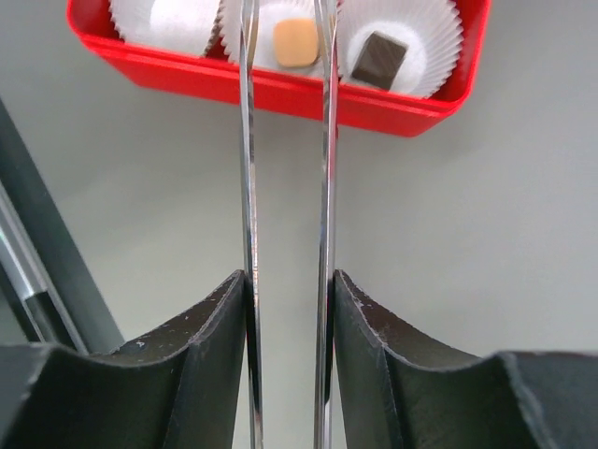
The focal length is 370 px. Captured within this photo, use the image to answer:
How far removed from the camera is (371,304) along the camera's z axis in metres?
0.106

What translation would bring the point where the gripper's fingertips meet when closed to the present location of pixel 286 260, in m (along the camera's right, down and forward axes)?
(-0.005, 0.001, 0.092)

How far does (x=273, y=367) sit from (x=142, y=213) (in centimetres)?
13.4

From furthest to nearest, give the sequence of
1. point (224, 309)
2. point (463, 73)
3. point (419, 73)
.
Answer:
point (419, 73) → point (463, 73) → point (224, 309)

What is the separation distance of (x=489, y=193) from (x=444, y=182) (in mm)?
30

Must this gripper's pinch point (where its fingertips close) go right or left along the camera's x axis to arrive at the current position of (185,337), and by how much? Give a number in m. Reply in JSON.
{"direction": "left", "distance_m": 0.021}

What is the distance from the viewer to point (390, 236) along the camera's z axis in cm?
23.9

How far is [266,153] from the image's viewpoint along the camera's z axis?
237 millimetres

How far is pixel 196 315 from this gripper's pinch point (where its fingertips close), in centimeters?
5.8

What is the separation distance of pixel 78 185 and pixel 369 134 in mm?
194

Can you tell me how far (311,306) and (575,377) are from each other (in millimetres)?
213

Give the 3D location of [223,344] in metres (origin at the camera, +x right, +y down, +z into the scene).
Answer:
(-0.019, 0.029, 0.091)

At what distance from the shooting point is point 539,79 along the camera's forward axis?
0.768ft

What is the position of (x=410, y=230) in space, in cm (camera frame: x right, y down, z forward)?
(7.3, 0.2, 23.9)

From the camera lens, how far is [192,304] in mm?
243

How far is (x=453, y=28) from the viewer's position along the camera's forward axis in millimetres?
203

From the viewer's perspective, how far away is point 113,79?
236 millimetres

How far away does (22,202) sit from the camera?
0.796 ft

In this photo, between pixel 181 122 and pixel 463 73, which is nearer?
pixel 463 73

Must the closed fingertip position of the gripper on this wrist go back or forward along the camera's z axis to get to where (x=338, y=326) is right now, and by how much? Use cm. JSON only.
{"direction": "back", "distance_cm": 2.8}

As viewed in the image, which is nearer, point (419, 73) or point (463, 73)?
point (463, 73)

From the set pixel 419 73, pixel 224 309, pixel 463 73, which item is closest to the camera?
pixel 224 309

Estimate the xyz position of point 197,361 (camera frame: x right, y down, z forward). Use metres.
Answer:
(-0.019, 0.025, 0.067)

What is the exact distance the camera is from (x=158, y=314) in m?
0.243

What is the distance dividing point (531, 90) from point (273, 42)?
6.64 inches

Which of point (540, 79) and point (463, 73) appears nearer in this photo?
point (463, 73)

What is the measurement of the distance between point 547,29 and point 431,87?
0.098 m
